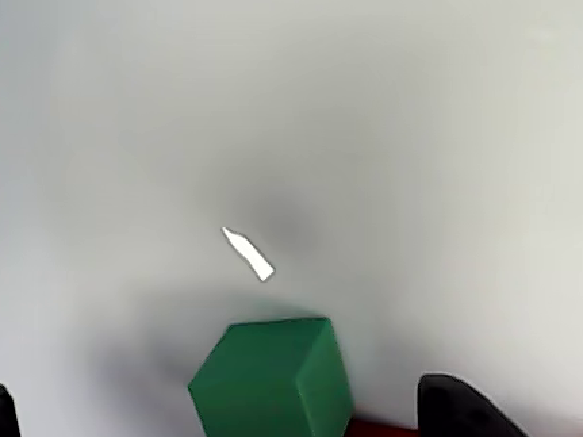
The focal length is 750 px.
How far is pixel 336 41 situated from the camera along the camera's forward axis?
11.1cm

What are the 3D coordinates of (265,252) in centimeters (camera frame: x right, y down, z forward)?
(-0.4, 0.6, 12.9)

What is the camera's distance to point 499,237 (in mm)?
115

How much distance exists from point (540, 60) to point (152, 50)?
6.3cm

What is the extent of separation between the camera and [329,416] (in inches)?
4.74

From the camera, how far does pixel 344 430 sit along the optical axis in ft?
0.415

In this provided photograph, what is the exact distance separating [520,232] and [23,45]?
95 mm

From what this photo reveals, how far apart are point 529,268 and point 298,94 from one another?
4.6 centimetres

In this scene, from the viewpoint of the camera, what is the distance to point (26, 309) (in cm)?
15.1

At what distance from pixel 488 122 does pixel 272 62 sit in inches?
1.38

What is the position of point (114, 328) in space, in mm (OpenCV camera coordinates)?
(-36, 22, 147)

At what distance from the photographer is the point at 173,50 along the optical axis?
0.395 feet

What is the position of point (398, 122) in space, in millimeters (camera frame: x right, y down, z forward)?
(16, -15, 113)

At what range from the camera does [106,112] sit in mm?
129

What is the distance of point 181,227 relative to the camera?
0.436ft

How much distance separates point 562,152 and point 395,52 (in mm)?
29

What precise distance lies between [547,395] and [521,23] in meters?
0.064

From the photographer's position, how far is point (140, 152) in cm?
13.0
